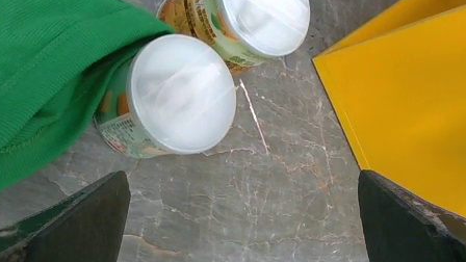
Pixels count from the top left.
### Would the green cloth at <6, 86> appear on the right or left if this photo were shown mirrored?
Right.

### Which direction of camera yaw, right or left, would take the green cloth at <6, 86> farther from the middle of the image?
Right.

